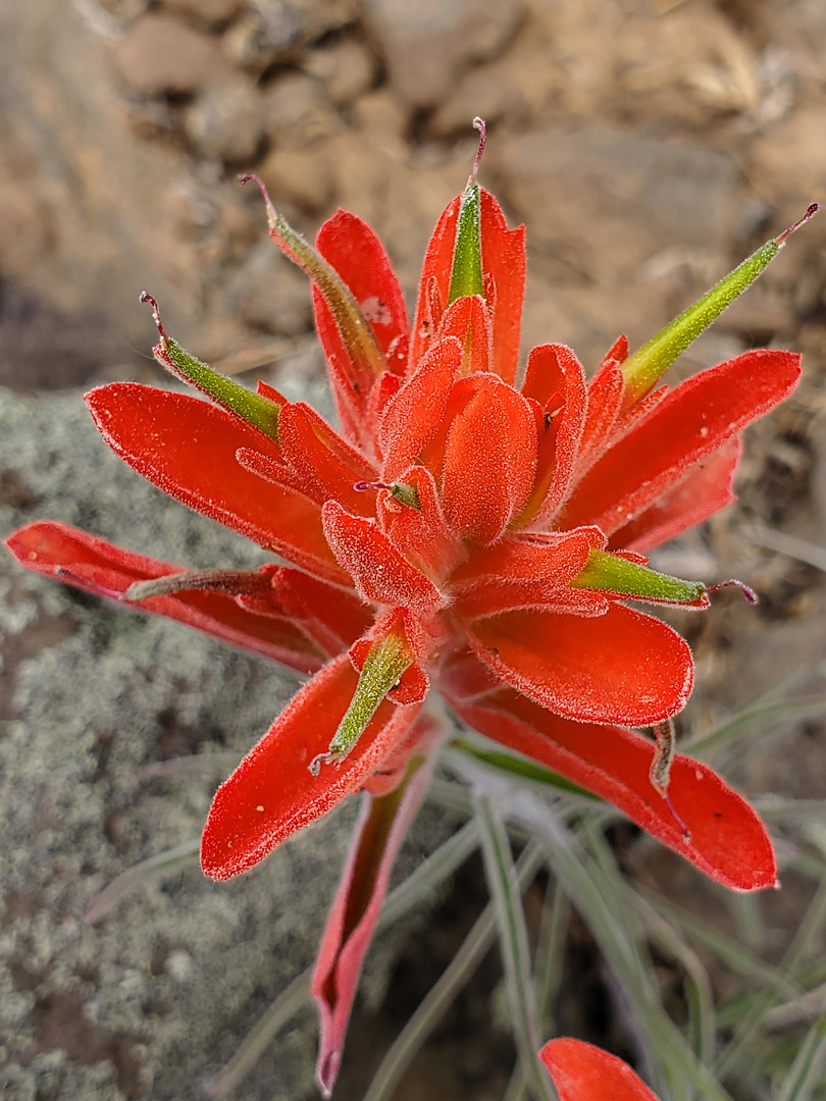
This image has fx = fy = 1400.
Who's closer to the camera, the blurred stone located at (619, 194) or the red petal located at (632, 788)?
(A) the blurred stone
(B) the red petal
B
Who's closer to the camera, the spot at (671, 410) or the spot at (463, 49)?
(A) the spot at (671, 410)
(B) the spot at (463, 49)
A
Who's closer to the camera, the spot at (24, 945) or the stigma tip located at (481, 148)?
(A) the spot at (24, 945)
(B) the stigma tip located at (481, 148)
B
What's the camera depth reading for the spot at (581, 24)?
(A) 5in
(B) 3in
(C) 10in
C
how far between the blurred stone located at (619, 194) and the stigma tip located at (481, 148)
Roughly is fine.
6in.
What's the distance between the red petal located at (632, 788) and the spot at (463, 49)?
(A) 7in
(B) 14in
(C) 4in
A
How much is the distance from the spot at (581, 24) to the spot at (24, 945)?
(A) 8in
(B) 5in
A
